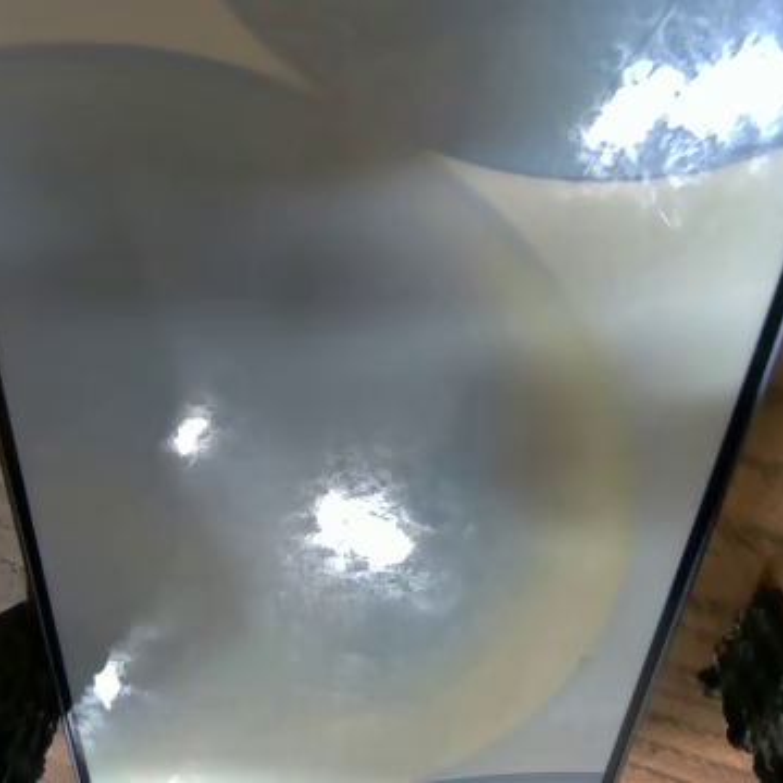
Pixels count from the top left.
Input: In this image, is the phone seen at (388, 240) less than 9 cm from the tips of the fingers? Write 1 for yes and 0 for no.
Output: 1
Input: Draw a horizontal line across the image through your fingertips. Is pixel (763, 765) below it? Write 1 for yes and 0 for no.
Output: 1
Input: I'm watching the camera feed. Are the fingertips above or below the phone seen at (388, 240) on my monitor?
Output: below
